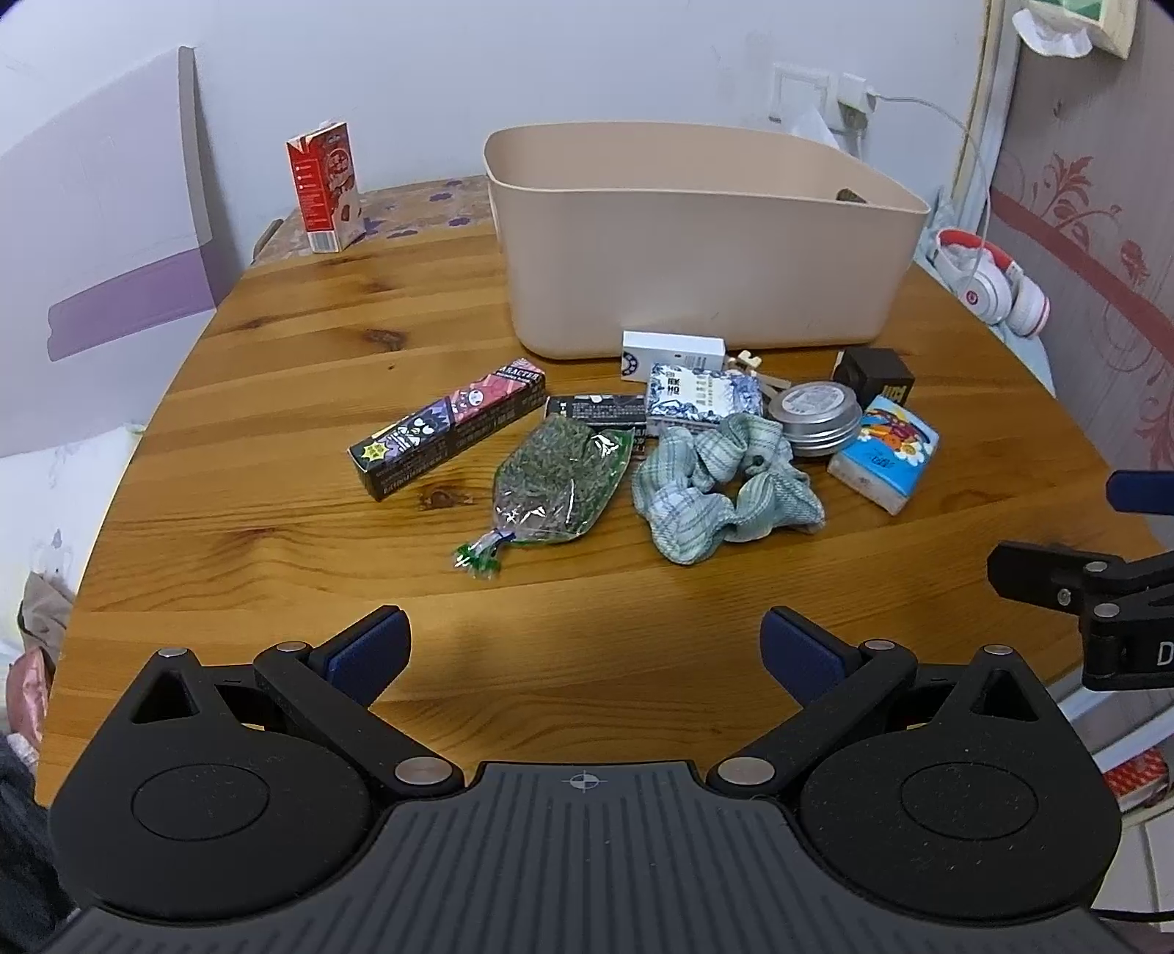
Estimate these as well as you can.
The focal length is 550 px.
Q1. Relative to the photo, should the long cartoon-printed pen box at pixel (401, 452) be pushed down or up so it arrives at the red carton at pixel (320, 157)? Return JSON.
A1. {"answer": "up"}

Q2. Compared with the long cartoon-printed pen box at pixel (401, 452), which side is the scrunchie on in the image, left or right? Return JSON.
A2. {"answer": "right"}

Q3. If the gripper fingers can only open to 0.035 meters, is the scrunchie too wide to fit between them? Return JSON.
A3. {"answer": true}

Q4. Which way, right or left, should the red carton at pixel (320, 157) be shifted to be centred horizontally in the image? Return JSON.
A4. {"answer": "right"}

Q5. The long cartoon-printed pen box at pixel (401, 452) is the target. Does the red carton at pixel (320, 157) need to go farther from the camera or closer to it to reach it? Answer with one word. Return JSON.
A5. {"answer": "closer"}

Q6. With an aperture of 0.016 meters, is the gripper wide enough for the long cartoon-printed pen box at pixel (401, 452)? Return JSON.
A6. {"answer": false}

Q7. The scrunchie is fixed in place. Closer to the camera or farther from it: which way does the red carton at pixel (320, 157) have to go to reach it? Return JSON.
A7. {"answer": "closer"}

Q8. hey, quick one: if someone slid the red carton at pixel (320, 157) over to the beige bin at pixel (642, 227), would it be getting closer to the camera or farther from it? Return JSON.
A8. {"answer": "closer"}

